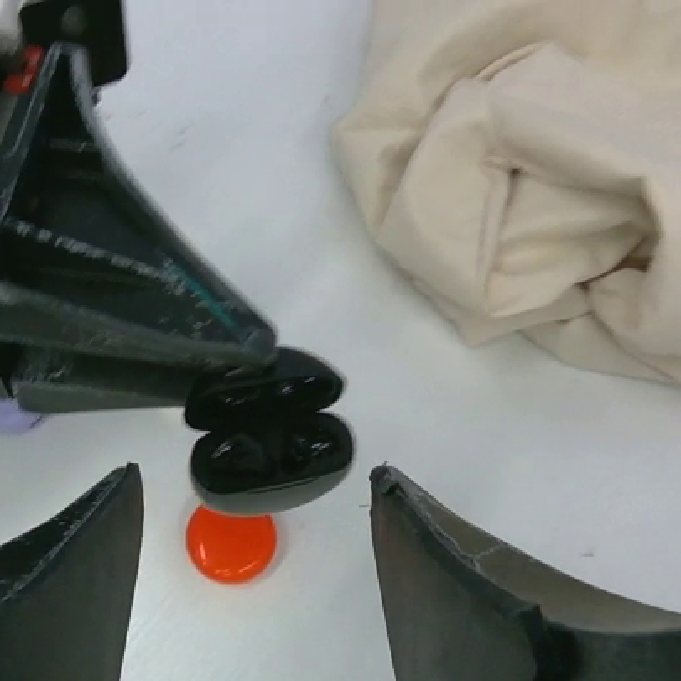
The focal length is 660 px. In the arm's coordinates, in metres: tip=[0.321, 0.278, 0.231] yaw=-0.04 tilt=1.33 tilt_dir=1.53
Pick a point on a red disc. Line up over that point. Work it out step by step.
Red disc: pixel (228, 549)
Where the gripper would land: (259, 613)
Offset right in the picture ≈ -0.016 m
Offset up in the picture ≈ 0.030 m
Picture right, in the arm's axes = (cos(yaw), sin(yaw)) = (cos(-0.04), sin(-0.04)) = (0.999, -0.040)
Picture up, in the arm's axes = (-sin(yaw), cos(yaw)) = (0.040, 0.999)
Move = offset right · picture right + offset up · picture up = -0.016 · (0.999, -0.040) + 0.030 · (0.040, 0.999) = (-0.015, 0.031) m
Target = tip + move = (0.321, 0.278) + (-0.015, 0.031) = (0.306, 0.309) m
Distance to move = √((-0.015)² + 0.031²) = 0.034 m
Lined up before the move (within 0.02 m)? 0.034 ≥ 0.02, so no
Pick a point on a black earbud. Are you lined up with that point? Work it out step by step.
Black earbud: pixel (270, 453)
Where the gripper would land: (259, 613)
Offset right in the picture ≈ 0.004 m
Offset up in the picture ≈ 0.018 m
Picture right, in the arm's axes = (cos(yaw), sin(yaw)) = (cos(-0.04), sin(-0.04)) = (0.999, -0.040)
Picture up, in the arm's axes = (-sin(yaw), cos(yaw)) = (0.040, 0.999)
Move = offset right · picture right + offset up · picture up = 0.004 · (0.999, -0.040) + 0.018 · (0.040, 0.999) = (0.005, 0.018) m
Target = tip + move = (0.321, 0.278) + (0.005, 0.018) = (0.326, 0.296) m
Distance to move = √(0.005² + 0.018²) = 0.019 m
Lined up (within 0.02 m)? 0.019 < 0.02, so yes
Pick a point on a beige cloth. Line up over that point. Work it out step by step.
Beige cloth: pixel (569, 166)
Where the gripper would land: (259, 613)
Offset right in the picture ≈ 0.162 m
Offset up in the picture ≈ 0.210 m
Picture right, in the arm's axes = (cos(yaw), sin(yaw)) = (cos(-0.04), sin(-0.04)) = (0.999, -0.040)
Picture up, in the arm's axes = (-sin(yaw), cos(yaw)) = (0.040, 0.999)
Move = offset right · picture right + offset up · picture up = 0.162 · (0.999, -0.040) + 0.210 · (0.040, 0.999) = (0.170, 0.203) m
Target = tip + move = (0.321, 0.278) + (0.170, 0.203) = (0.491, 0.481) m
Distance to move = √(0.170² + 0.203²) = 0.265 m
Lined up before the move (within 0.02 m)? 0.265 ≥ 0.02, so no
